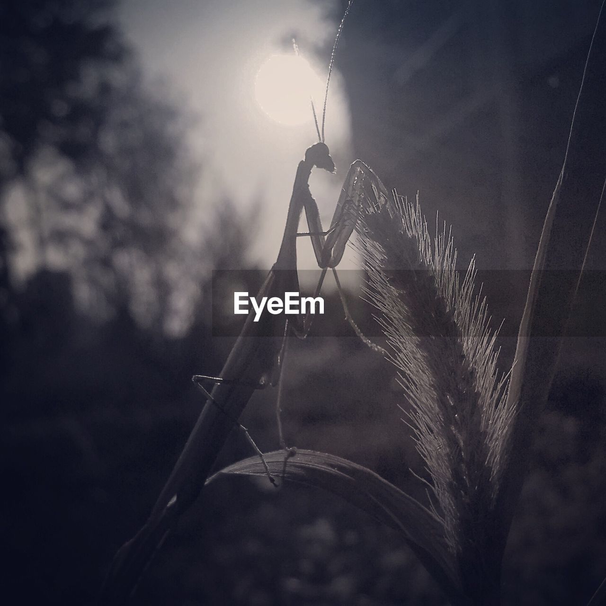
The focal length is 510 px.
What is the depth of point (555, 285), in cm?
8.1
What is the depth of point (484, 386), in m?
0.085
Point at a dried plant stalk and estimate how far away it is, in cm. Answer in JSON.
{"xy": [442, 378], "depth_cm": 8.2}
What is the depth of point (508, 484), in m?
0.082
